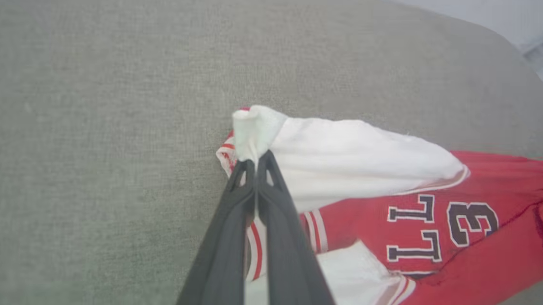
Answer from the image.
**Please determine how far apart the point at [183, 121] and the point at [408, 222] are. (in centimetres) Just the number.**
22.3

**Compute the depth of the point at [408, 222] in camera coordinates. (in centimetres) Just the number.**
22.6

**which is deeper the point at [102, 93] or the point at [118, 255]**
point at [102, 93]

